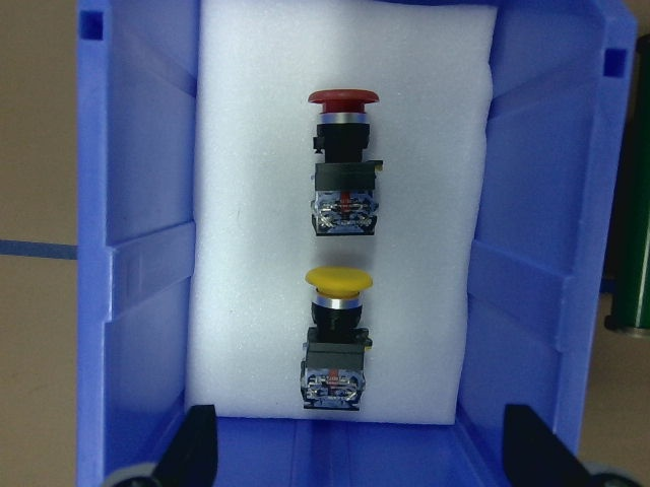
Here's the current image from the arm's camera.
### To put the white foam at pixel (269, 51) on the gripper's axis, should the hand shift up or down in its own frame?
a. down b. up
b

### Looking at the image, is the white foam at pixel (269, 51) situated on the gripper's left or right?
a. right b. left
b

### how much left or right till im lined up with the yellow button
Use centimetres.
left: 0.7 cm

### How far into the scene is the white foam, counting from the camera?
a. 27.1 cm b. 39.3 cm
a

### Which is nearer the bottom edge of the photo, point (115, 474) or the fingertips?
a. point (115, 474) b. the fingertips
a

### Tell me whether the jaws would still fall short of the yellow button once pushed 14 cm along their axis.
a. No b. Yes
a

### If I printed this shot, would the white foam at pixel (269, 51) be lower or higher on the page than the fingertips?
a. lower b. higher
b

